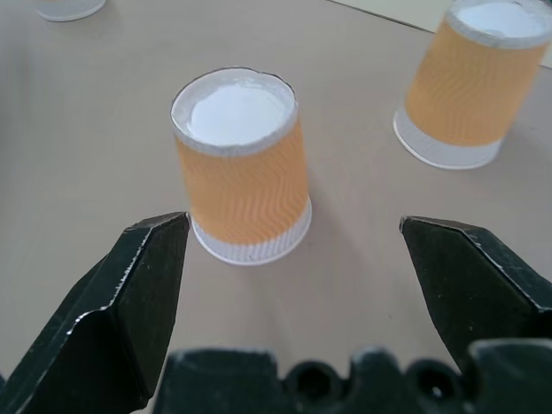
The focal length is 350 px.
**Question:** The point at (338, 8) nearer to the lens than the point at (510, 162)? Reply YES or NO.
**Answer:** NO.

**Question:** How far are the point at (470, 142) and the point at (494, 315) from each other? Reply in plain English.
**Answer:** roughly 7.4 inches

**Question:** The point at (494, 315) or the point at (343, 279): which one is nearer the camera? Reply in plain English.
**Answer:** The point at (494, 315) is in front.

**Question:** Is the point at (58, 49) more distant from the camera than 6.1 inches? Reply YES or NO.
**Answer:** YES.

